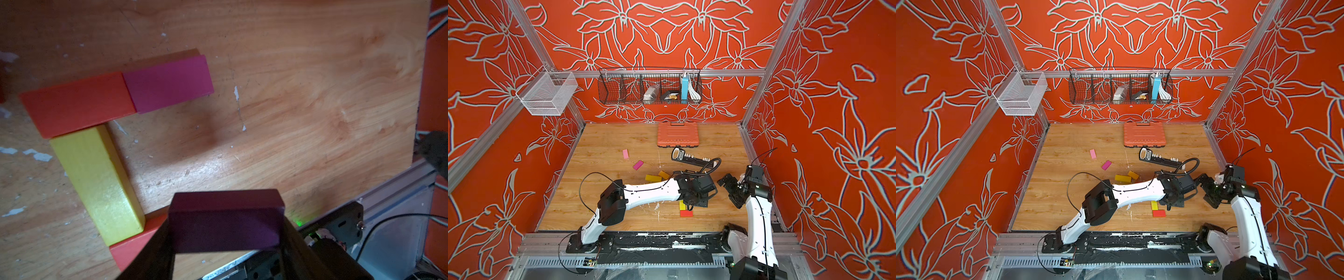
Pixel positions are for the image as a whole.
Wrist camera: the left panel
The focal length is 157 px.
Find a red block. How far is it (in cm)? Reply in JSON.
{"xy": [130, 249], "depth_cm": 13.3}
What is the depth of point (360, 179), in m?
0.235
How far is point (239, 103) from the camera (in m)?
0.153
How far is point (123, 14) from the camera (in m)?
0.113
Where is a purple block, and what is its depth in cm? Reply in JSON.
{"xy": [226, 218], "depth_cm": 7.6}
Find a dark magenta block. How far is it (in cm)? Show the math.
Pixel: (167, 83)
Opposite edges: (129, 94), (209, 72)
Span in pixels = √((209 - 129)² + (94 - 72)²) = 83 px
Physical span ≈ 6.0 cm
Depth = focal length × physical span / span in pixels = 157 × 6.0 / 83 = 11.3 cm
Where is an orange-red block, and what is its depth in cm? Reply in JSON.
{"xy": [77, 103], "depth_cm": 10.5}
